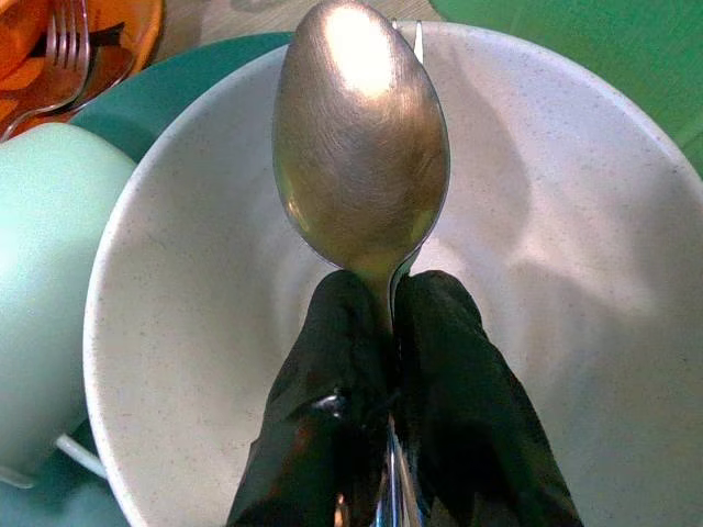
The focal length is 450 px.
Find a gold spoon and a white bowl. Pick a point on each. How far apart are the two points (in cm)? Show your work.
Gold spoon: at (360, 132), depth ≈ 9.1 cm
White bowl: at (571, 275), depth ≈ 13.0 cm
Offset across the image ≈ 7.0 cm
Depth offset = 13.0 - 9.1 = 3.9 cm
Straight-line distance = √(offset across the image² + depth offset²) = √(7.0² + 3.9²) = 8.0 cm
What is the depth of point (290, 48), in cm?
9.5
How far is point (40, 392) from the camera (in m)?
0.105
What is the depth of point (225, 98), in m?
0.102
